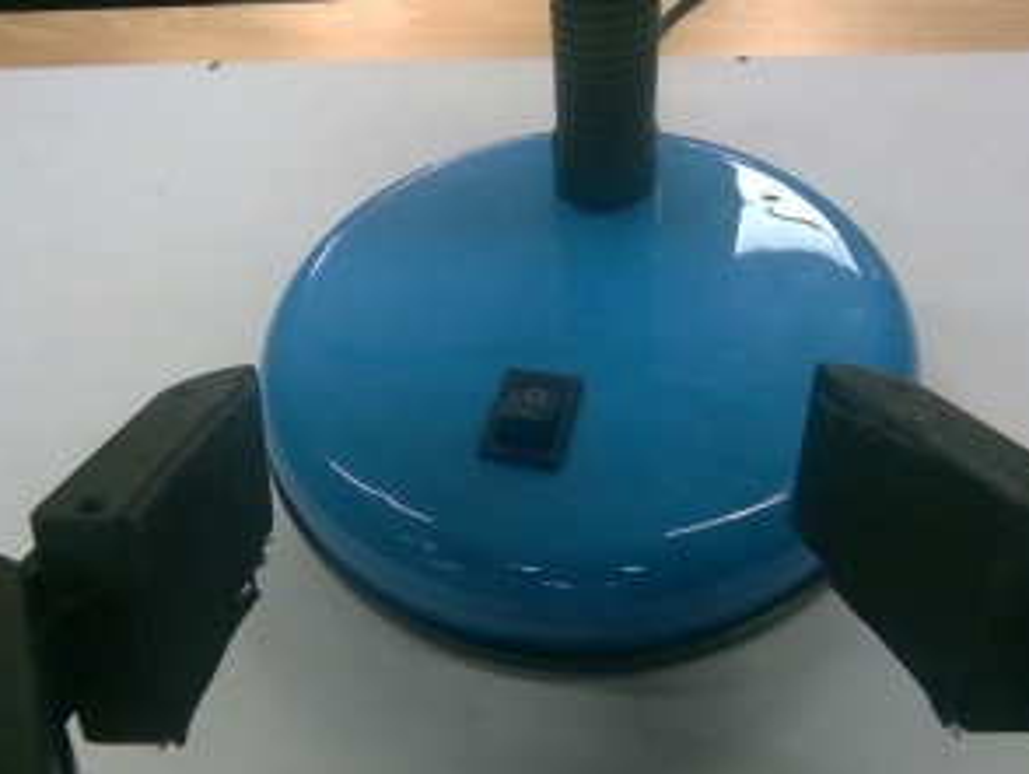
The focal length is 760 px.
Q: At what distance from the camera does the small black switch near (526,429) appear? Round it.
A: That's 5 in.
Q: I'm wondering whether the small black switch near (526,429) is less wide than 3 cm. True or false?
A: True
